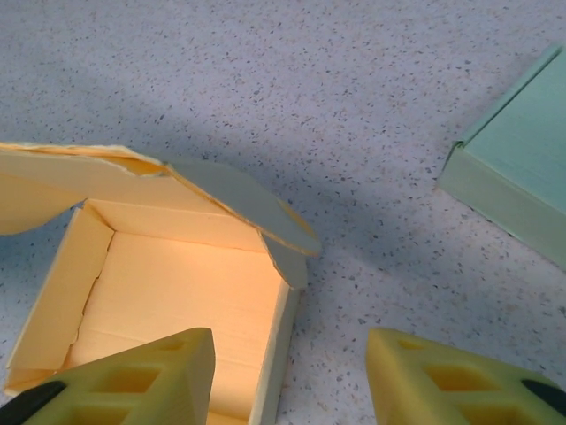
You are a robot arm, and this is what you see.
Input: Let me know the depth of the spot at pixel (363,297). Report lengths in centimetres. Round it. Format: JSON
Output: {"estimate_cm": 21}
Input: The spot at pixel (370,152) and the spot at pixel (406,372): distance, in centimetres? Round it. Format: JSON
Output: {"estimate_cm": 21}
Input: From the camera's point of view, is the spot at pixel (130,122) more than 16 centimeters away? Format: JSON
Output: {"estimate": true}
Input: Taking the spot at pixel (386,358) as the reference, how far behind it is the spot at pixel (95,124) in depth, in centimetres? Round it. Format: JSON
Output: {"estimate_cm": 24}
Input: Estimate the distance that separates the spot at pixel (386,358) and the spot at pixel (95,124). Report lengths in centimetres. Round it. Format: JSON
Output: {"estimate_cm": 33}
Input: How much extra depth does the spot at pixel (50,104) have over the spot at pixel (406,372), in centimetres? Round it. Format: JSON
Output: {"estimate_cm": 27}
Input: How far is the spot at pixel (370,152) from where the picture was taken, in centimetres? Round it. Format: JSON
Output: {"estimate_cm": 25}
Input: need distance the spot at pixel (130,122) to the spot at pixel (363,297)
Report lengths in centimetres. Round it. Format: JSON
Output: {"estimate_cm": 25}
